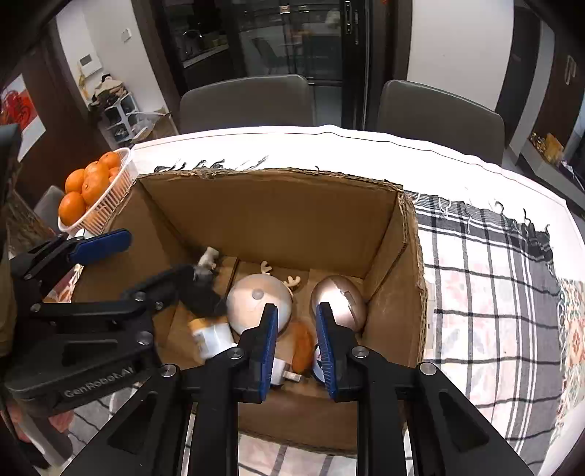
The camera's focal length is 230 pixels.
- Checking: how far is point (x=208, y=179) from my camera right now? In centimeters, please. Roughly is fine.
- Its depth is about 16 centimeters.
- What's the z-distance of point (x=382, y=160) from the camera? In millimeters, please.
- Estimated at 366 millimeters.
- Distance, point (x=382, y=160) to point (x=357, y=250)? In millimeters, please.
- About 257 millimeters, straight-line.
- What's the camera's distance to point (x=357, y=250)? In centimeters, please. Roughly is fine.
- That's 20 centimeters.
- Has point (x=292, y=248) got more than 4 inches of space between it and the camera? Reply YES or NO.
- YES
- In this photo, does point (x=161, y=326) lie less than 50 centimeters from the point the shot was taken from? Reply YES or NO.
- YES
